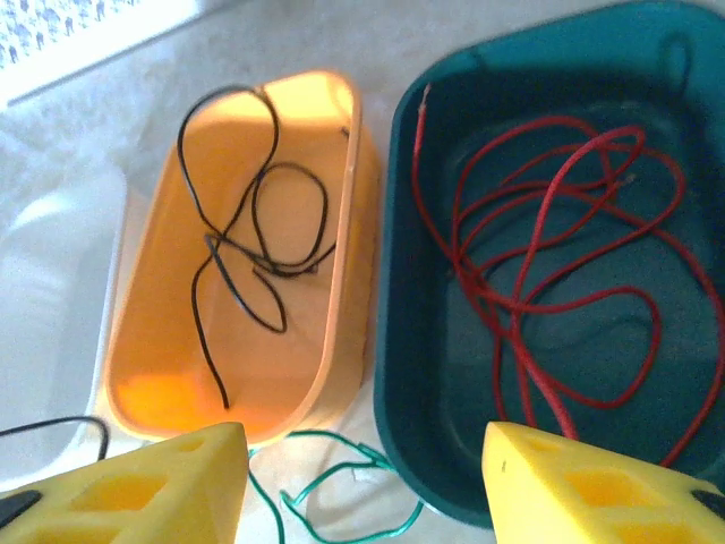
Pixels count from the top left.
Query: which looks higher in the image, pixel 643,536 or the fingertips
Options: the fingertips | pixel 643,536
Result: the fingertips
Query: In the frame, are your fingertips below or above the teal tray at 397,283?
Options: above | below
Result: below
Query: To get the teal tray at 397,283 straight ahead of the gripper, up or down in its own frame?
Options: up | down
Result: down
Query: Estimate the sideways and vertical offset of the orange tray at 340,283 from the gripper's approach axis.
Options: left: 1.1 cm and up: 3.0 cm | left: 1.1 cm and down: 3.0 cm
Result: left: 1.1 cm and down: 3.0 cm
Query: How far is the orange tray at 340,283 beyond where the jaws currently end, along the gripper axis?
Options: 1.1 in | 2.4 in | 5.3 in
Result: 5.3 in
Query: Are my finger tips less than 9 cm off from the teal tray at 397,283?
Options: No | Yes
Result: No
